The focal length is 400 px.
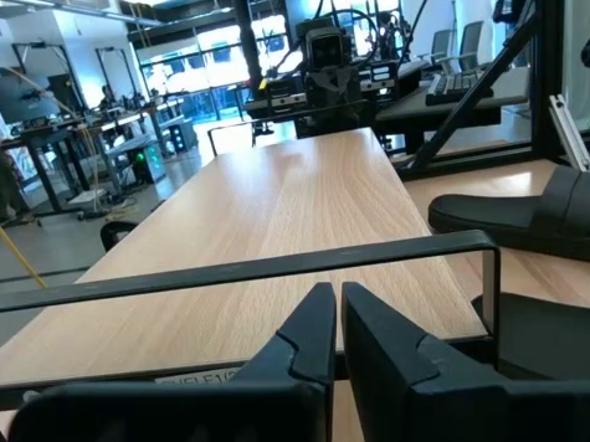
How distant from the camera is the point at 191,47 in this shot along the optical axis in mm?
4782

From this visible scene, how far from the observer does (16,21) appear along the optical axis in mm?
4532

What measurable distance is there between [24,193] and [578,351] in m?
5.643

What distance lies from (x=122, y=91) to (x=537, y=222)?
5374mm

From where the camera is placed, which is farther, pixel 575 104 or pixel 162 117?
pixel 162 117

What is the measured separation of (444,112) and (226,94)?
4.117 meters

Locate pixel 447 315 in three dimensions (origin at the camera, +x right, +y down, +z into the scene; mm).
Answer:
(53, 33, 138)

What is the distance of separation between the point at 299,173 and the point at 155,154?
5.151m

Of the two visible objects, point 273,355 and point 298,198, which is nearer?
point 273,355

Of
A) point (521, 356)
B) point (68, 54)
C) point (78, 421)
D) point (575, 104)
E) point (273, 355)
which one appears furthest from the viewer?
point (68, 54)

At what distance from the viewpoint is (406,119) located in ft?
3.325

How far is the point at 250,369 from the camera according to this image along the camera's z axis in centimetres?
6.1

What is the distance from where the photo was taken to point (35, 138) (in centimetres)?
406.3

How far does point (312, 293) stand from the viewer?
9.6 centimetres

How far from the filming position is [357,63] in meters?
0.568

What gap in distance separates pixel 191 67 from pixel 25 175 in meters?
2.337

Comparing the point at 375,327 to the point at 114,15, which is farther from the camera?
the point at 114,15

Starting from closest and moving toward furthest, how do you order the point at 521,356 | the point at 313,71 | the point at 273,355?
the point at 273,355 → the point at 521,356 → the point at 313,71

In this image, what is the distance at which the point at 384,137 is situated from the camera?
105.7 centimetres

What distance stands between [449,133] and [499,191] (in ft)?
0.472

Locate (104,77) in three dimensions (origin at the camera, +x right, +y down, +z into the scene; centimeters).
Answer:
(-227.8, -171.8, 481.9)

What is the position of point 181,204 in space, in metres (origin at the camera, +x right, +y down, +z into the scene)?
(-0.100, -0.015, 0.357)

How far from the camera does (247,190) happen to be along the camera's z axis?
0.364 meters
